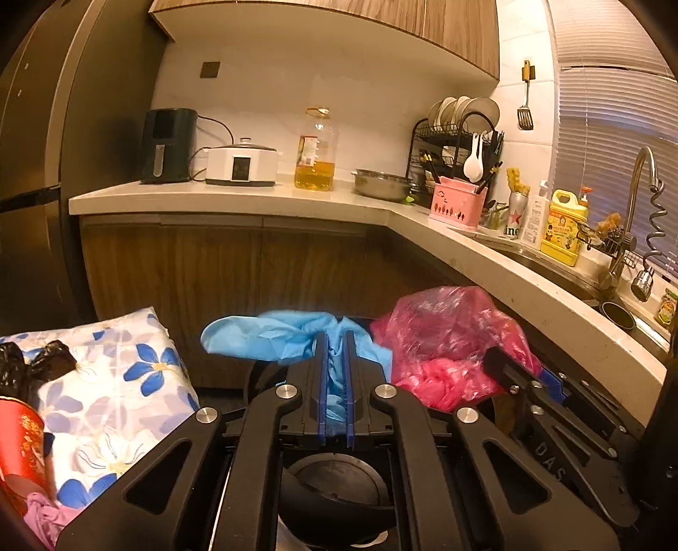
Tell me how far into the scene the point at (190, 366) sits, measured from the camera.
0.788 metres

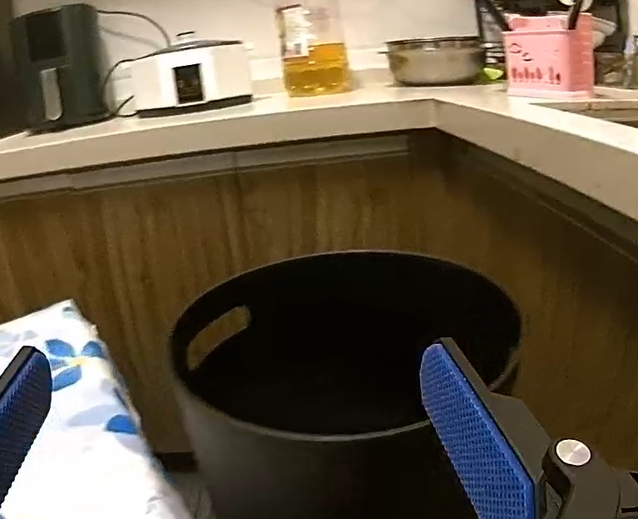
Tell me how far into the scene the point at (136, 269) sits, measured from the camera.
0.872 metres

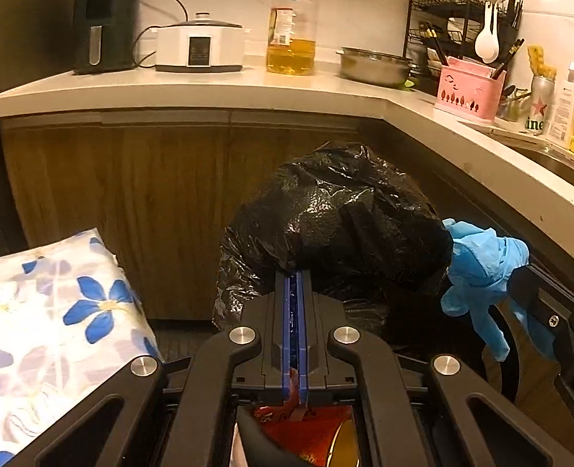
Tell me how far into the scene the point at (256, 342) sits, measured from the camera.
0.079 metres

